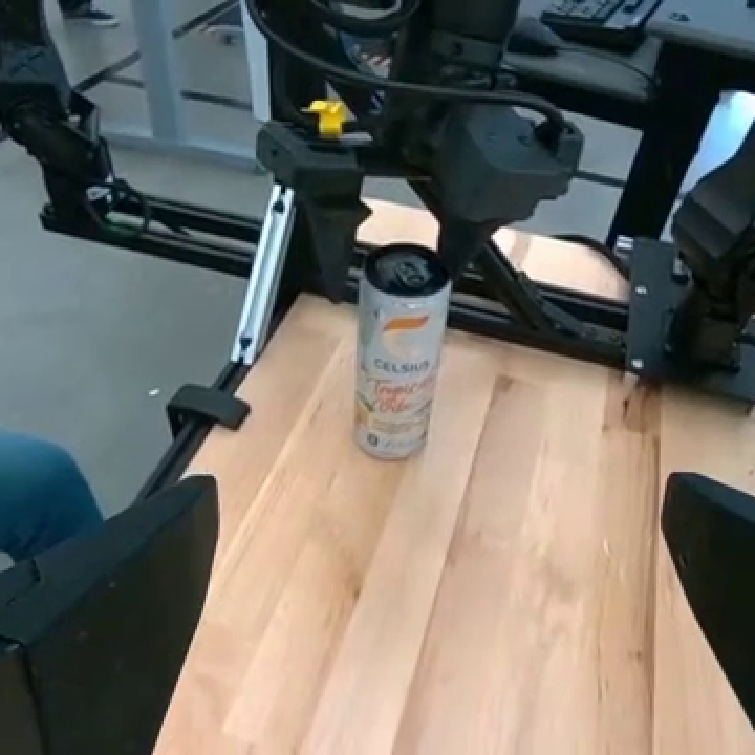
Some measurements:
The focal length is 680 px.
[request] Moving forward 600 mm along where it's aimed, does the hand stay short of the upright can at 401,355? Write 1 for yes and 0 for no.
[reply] 0
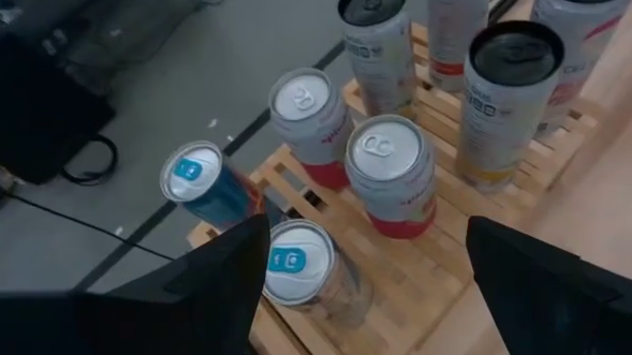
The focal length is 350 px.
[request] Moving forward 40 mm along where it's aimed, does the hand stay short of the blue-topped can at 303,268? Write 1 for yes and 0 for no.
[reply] 1
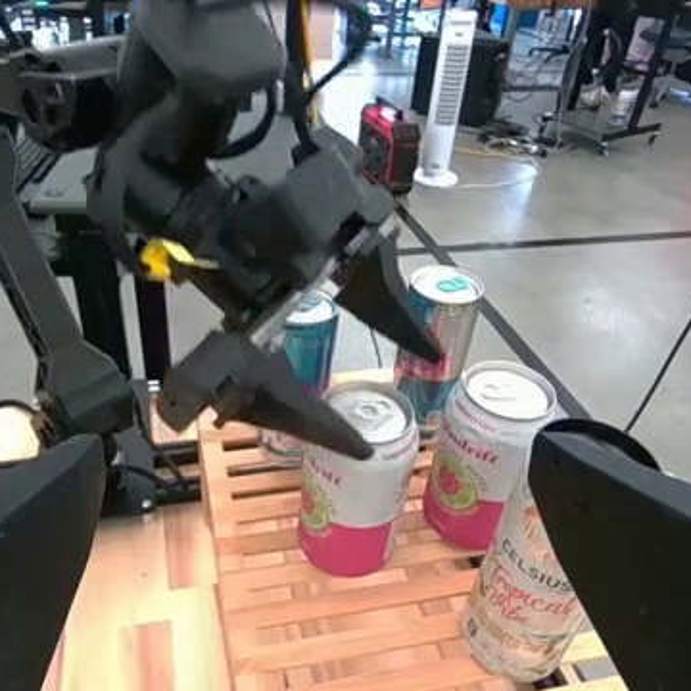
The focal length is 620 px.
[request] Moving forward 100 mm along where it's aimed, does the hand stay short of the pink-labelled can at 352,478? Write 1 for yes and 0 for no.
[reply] 1
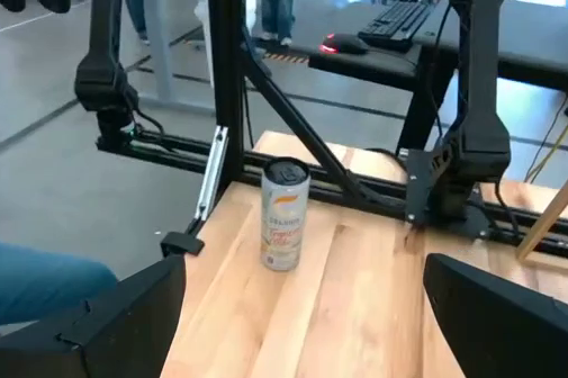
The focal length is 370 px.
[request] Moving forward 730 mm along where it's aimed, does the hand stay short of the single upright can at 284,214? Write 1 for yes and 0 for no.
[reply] 0
